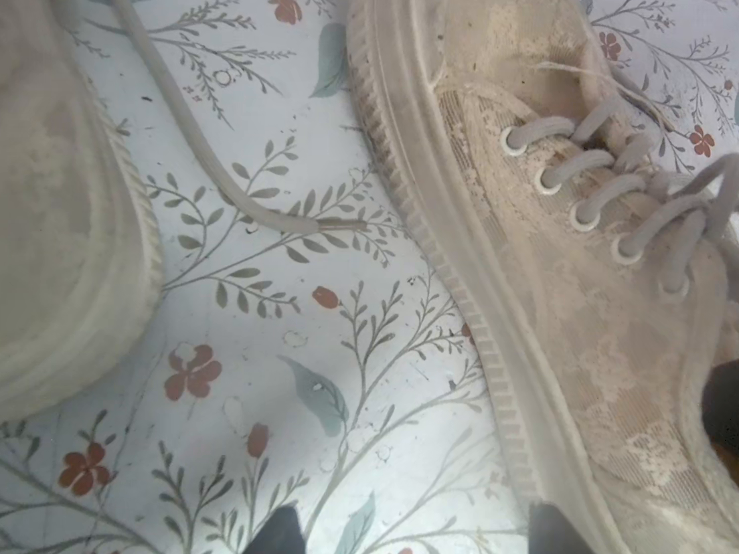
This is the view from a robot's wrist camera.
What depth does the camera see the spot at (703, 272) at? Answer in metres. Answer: It's 0.124 m away.
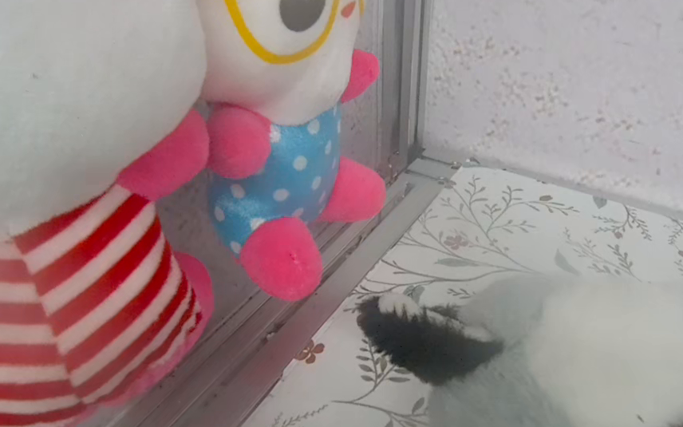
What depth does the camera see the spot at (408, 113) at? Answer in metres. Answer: It's 0.480 m away.
